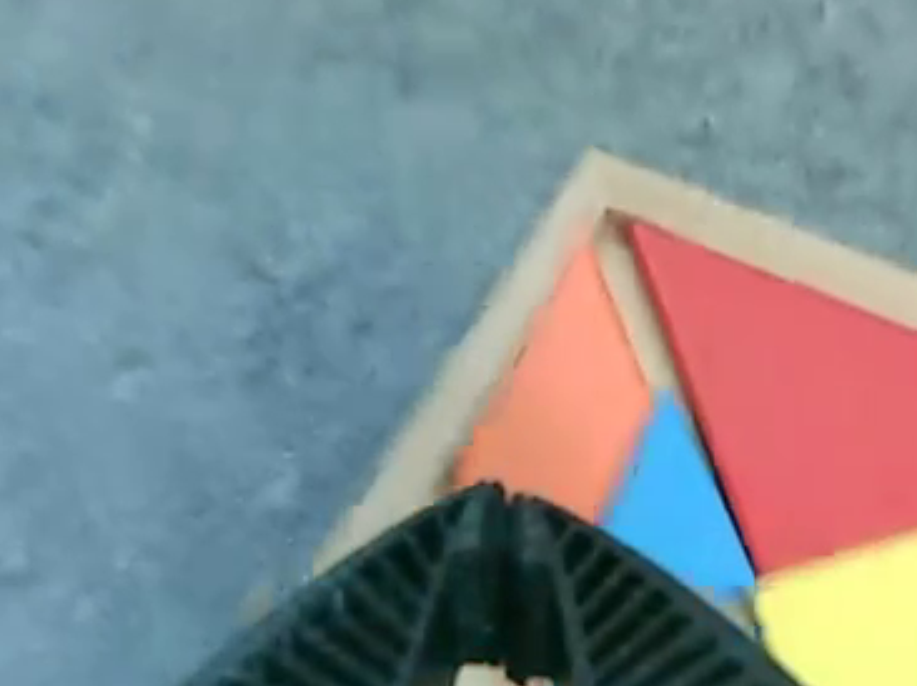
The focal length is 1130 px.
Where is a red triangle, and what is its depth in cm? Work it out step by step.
Pixel: (850, 429)
Edge pixels: (816, 560), (907, 329)
Apparent size = √((907 - 816)² + (560 - 329)²) = 248 px
Physical size ≈ 4.1 cm
Distance from the camera = focal length · physical size / apparent size = 1130 · 4.1 / 248 = 18.7 cm
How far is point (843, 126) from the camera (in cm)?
21.5
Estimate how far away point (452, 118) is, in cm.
22.5
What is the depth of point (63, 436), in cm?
20.2
